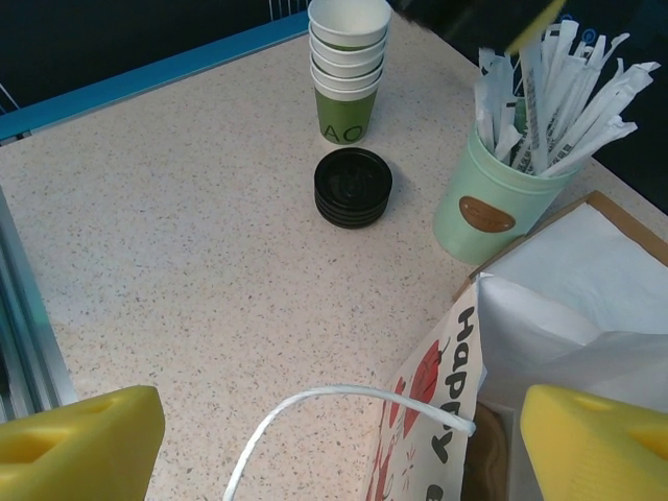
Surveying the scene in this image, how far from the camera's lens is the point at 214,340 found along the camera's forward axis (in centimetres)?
42.8

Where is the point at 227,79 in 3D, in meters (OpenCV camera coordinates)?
(-0.169, -0.273, 0.634)

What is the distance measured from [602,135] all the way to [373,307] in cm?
26.8

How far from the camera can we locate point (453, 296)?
457 mm

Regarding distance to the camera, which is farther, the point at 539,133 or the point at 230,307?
the point at 230,307

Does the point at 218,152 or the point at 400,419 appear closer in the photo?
the point at 400,419

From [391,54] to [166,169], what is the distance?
412mm

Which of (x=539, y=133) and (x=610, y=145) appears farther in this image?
(x=610, y=145)

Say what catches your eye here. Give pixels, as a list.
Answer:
- red-and-white paper bag (432, 418)

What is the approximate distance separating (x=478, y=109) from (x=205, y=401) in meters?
0.366

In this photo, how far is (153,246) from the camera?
48.1cm

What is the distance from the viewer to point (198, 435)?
382mm

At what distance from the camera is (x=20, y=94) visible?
0.592m

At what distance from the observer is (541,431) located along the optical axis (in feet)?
0.281

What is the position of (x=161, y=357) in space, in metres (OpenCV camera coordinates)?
(-0.179, 0.105, 0.417)

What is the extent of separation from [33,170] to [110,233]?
0.521 ft

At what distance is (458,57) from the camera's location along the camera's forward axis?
0.681 m

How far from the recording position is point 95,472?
0.070 m
